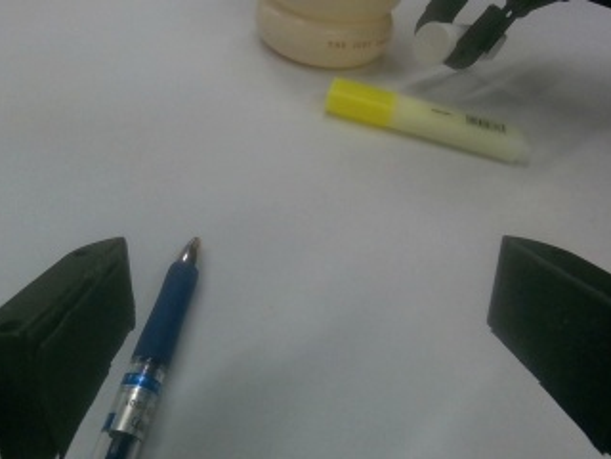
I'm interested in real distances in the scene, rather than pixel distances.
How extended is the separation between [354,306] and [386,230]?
4.8 cm

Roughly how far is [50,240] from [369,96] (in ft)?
0.613

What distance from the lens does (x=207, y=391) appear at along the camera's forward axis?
132 millimetres

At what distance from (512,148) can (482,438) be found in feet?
0.549

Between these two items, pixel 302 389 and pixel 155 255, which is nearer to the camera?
pixel 302 389

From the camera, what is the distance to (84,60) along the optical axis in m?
0.258

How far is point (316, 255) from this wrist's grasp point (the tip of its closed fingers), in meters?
0.066

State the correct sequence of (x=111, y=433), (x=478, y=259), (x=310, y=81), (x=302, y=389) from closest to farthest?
(x=111, y=433)
(x=302, y=389)
(x=478, y=259)
(x=310, y=81)

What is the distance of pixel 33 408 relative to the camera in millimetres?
58

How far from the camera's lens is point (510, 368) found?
159 millimetres

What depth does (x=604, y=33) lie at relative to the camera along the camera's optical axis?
1.453ft

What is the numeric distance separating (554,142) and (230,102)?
8.22 inches

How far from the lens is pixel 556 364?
3.08 inches

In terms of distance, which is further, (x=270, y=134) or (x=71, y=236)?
(x=270, y=134)

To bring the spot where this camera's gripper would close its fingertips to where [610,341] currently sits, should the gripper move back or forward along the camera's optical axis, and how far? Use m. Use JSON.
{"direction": "back", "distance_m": 0.046}

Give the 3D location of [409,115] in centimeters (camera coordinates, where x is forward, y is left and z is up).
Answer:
(24.7, -6.0, 6.6)

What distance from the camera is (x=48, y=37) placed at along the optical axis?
0.271 m

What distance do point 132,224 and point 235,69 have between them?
0.153m

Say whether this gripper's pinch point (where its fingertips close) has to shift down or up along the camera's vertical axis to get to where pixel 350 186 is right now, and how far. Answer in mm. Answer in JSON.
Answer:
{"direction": "up", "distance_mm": 29}

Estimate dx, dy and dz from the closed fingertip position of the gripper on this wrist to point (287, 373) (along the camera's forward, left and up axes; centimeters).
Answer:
(2.7, 0.7, -4.2)

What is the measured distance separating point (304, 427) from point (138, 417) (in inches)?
2.00

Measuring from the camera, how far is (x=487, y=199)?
226 millimetres

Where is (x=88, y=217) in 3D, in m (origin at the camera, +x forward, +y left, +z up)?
(0.172, 0.094, 0.005)

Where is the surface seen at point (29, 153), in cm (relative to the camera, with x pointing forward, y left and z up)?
(19.2, 13.5, 3.7)

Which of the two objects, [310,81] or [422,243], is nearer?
[422,243]

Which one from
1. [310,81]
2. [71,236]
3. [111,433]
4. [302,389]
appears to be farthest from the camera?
[310,81]

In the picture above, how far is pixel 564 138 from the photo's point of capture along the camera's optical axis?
285mm
